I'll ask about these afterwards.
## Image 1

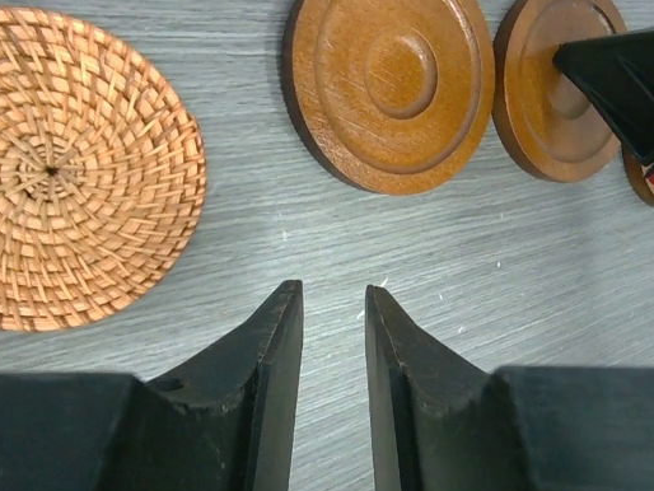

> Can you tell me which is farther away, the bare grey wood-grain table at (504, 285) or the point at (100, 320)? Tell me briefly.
It's the bare grey wood-grain table at (504, 285).
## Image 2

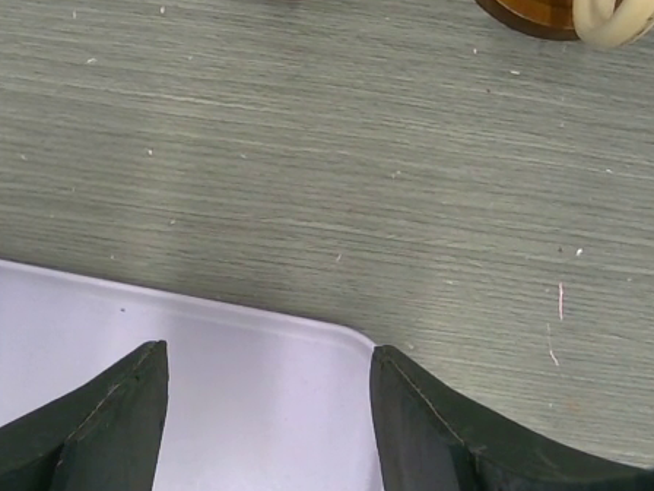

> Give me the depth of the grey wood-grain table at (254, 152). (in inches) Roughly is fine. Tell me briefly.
About 11in.
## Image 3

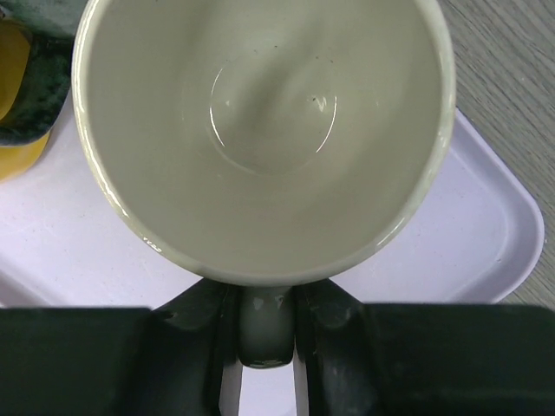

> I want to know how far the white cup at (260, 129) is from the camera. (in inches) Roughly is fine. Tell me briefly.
That's 6in.
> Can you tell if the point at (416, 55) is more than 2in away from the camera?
Yes
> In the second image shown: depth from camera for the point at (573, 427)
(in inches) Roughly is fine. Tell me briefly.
11in, roughly.
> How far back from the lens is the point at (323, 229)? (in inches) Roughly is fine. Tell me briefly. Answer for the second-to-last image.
I'd say 11in.
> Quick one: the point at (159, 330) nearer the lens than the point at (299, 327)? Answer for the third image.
Yes
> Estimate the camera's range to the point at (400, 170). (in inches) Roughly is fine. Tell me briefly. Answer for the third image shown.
It's 4in away.
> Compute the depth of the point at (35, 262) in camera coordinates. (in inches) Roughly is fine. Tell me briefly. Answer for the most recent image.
Maybe 7in.
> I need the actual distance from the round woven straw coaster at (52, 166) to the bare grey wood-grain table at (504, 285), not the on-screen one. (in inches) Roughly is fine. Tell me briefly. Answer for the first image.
My estimate is 9in.
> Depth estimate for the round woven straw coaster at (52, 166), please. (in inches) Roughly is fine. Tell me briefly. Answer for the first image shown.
Estimated at 7in.
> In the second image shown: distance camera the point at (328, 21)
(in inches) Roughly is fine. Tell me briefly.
It's about 11in away.
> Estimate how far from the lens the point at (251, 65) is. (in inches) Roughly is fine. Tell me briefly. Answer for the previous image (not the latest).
Estimated at 11in.
